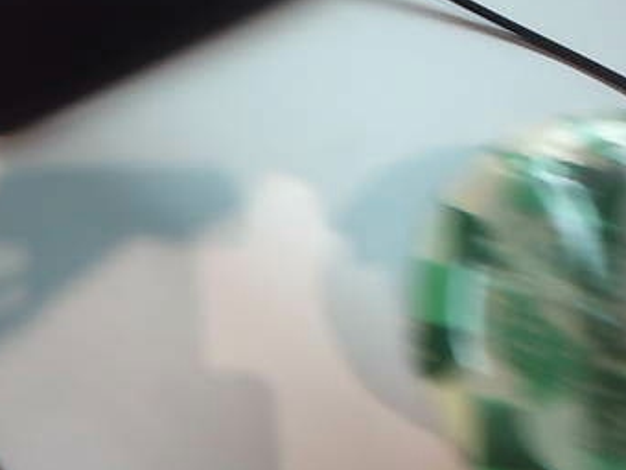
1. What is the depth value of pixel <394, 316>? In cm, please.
~27.0 cm
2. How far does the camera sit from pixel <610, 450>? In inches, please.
~6.3 in
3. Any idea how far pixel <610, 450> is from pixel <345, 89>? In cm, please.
~17.6 cm
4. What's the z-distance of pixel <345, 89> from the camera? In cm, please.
~30.2 cm
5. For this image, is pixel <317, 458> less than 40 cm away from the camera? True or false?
true
